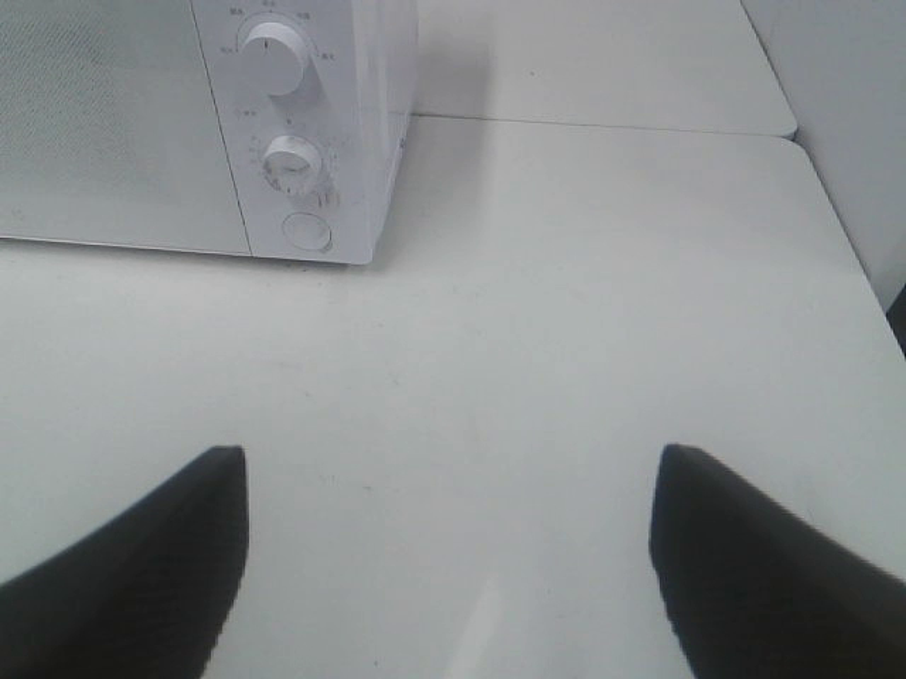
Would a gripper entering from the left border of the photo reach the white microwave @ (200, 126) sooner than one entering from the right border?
yes
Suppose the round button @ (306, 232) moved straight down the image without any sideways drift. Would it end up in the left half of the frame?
yes
